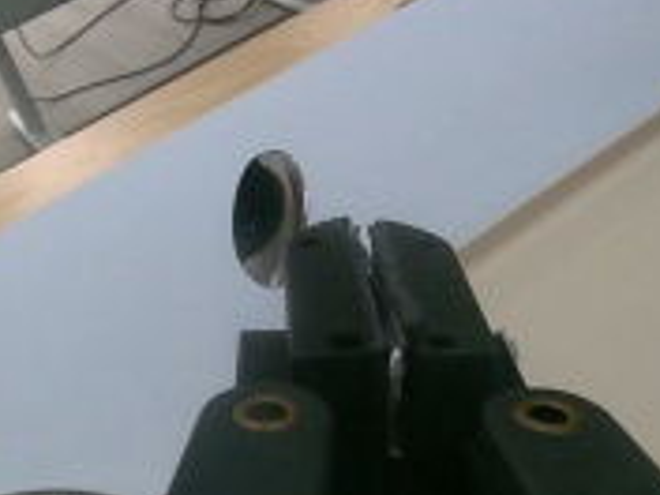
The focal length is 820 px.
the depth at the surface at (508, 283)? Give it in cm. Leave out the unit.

35.0

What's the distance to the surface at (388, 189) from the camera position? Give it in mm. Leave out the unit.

420

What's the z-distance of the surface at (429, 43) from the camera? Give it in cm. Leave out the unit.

52.8

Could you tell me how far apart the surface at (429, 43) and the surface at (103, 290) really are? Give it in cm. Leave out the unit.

26.3

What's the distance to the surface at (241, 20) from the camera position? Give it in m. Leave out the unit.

2.224

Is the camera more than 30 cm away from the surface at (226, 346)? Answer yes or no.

yes

